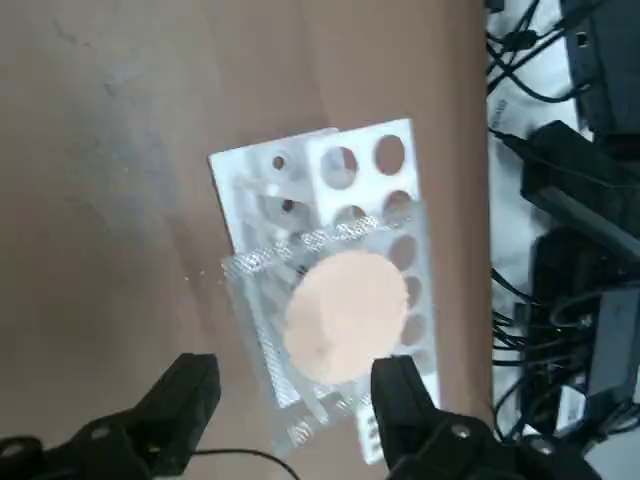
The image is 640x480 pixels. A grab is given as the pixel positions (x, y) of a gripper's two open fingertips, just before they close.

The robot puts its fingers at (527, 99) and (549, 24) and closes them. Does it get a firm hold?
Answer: Yes

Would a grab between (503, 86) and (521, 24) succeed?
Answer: Yes

